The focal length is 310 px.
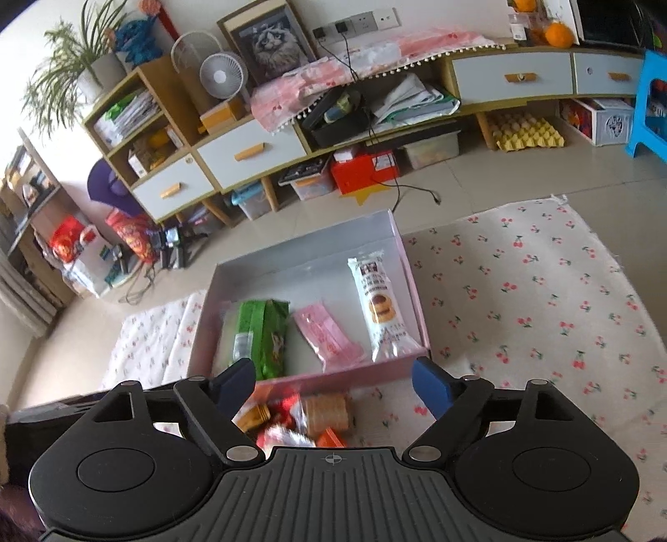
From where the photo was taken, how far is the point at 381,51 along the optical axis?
76.7 cm

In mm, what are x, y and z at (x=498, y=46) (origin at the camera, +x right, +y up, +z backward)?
(503, 745, -639)

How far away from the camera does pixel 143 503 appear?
0.121 ft

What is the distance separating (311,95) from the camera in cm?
84.2

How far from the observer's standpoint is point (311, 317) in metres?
0.319

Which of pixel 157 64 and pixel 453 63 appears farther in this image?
pixel 157 64

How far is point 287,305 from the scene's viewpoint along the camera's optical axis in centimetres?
36.0

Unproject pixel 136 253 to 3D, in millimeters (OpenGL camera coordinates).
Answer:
(-1057, 185, -1418)

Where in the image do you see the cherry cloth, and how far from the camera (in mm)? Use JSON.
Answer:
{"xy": [542, 292], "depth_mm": 265}

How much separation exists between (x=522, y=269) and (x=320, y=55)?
1.094 m

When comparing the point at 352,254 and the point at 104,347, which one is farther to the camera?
the point at 104,347

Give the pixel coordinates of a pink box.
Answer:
(411, 284)

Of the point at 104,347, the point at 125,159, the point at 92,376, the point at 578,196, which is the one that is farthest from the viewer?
the point at 104,347

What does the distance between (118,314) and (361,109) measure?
144.0 cm

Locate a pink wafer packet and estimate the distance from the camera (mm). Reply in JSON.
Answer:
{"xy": [329, 336], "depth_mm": 297}

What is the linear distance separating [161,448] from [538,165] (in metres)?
1.172

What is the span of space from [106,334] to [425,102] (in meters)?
1.719

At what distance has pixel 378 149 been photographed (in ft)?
3.221

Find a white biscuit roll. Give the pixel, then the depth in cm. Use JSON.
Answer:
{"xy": [377, 309], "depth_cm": 29.8}

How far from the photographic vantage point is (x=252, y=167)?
1.043 m

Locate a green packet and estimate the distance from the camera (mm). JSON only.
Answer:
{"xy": [267, 334], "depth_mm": 312}

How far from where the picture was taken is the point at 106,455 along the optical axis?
4.6 cm
